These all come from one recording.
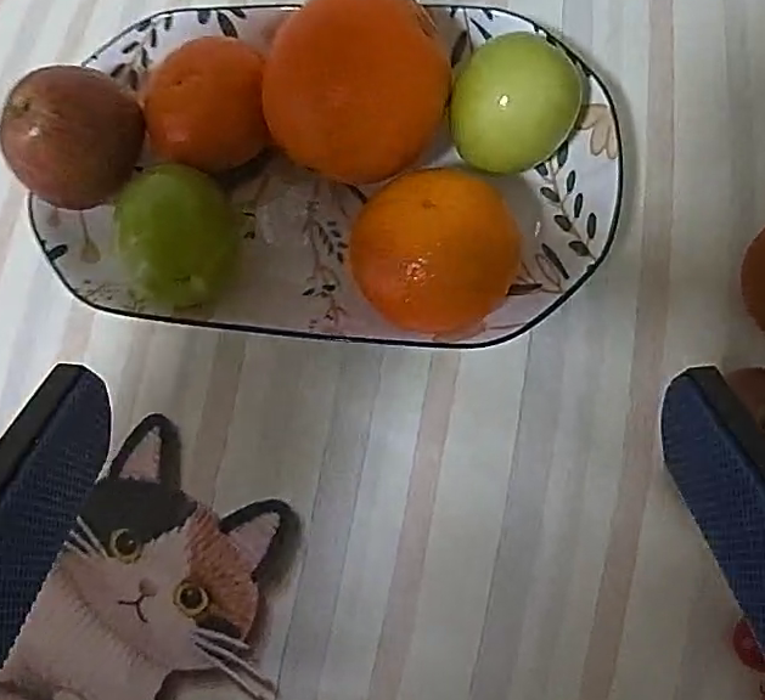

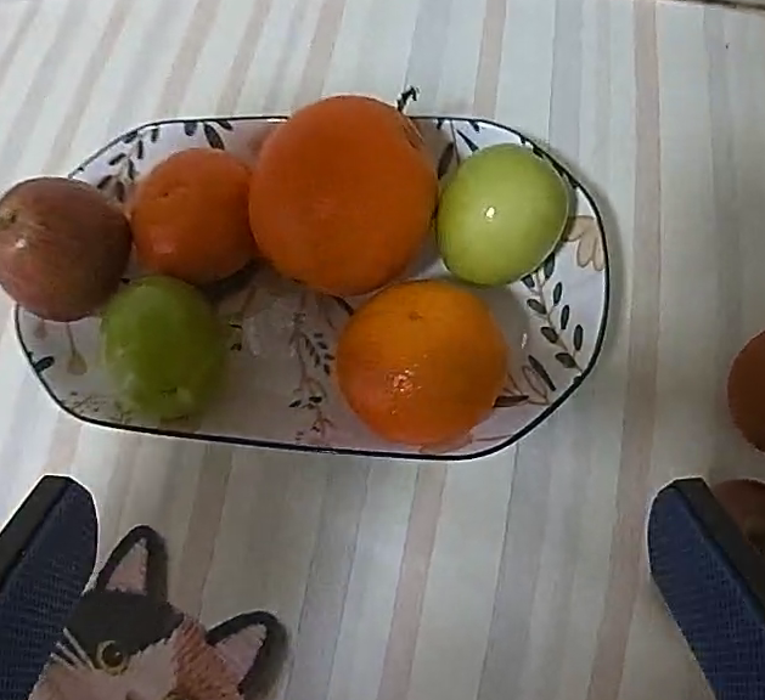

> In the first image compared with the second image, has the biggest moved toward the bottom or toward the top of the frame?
toward the top
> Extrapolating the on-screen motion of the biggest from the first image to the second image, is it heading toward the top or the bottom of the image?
the bottom
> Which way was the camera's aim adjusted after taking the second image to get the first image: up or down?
down
